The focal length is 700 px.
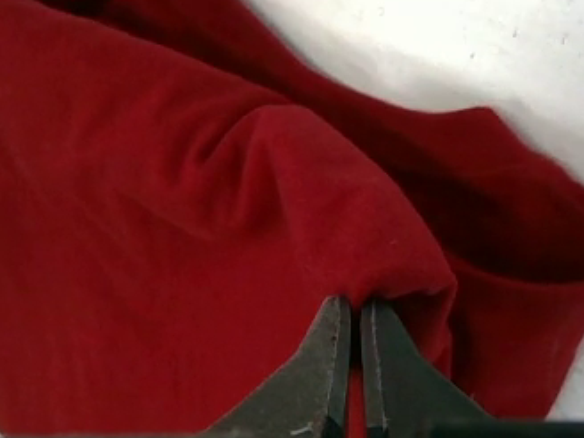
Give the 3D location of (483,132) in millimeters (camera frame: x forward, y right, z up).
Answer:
(206, 57, 26)

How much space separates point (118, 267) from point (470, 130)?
0.140m

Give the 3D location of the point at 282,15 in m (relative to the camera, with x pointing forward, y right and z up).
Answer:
(0.252, -0.004, 0.073)

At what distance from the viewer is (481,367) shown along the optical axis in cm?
20.8

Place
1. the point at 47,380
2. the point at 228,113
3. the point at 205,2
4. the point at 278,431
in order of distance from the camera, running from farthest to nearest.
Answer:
the point at 47,380, the point at 205,2, the point at 228,113, the point at 278,431

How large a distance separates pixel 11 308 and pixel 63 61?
0.394 ft

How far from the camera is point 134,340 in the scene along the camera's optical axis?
277 millimetres

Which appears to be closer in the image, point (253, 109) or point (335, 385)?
point (335, 385)

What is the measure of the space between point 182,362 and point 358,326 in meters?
0.154

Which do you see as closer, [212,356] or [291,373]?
[291,373]

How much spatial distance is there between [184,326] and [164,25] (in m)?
0.112

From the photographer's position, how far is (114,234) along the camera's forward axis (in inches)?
10.30

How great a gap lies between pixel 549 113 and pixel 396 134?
48 mm

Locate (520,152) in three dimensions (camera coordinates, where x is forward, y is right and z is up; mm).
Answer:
(201, 67, 20)

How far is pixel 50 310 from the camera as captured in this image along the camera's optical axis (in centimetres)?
29.8

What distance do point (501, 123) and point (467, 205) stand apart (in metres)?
0.027

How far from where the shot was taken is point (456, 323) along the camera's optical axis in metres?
0.207

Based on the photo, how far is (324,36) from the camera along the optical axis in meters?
0.243

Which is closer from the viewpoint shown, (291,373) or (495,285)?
(291,373)

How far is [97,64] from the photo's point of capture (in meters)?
0.238

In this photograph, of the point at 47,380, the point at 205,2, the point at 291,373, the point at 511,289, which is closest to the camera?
the point at 291,373

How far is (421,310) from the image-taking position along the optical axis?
153mm

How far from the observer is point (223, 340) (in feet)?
0.825
